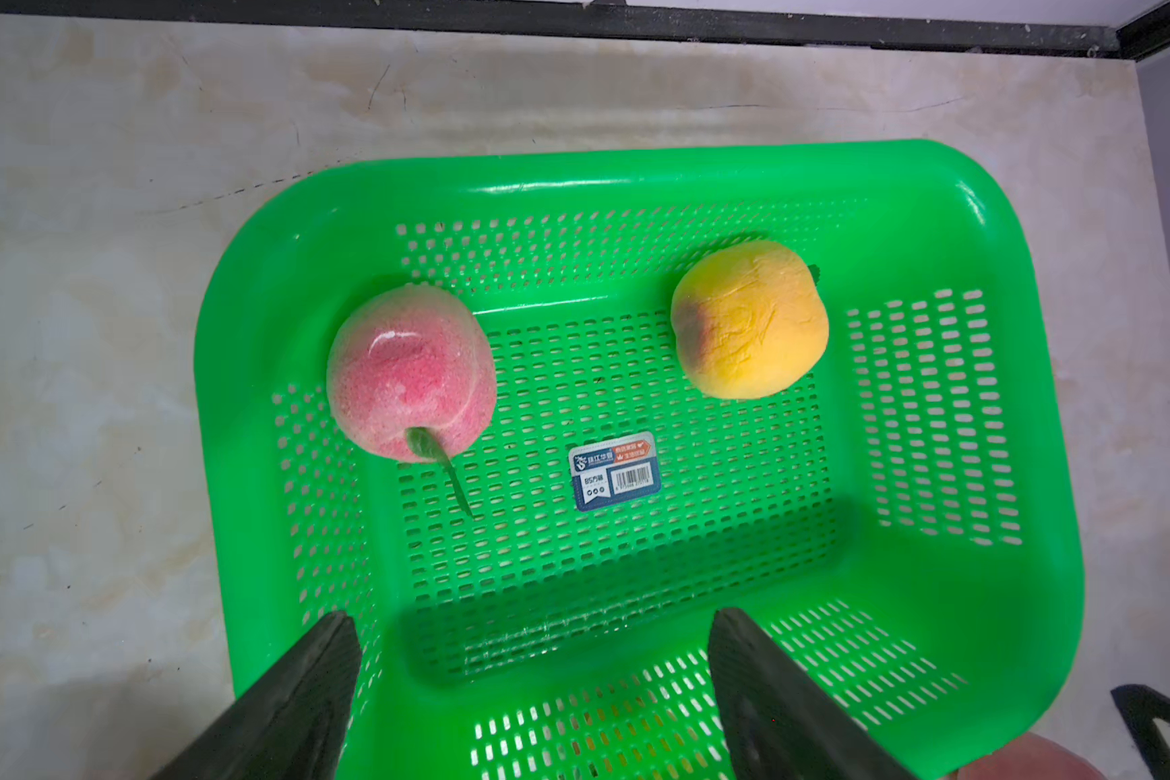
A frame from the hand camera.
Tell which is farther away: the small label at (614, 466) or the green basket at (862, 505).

The green basket.

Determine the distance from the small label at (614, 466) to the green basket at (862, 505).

178 millimetres.

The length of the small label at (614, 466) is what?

53 millimetres.

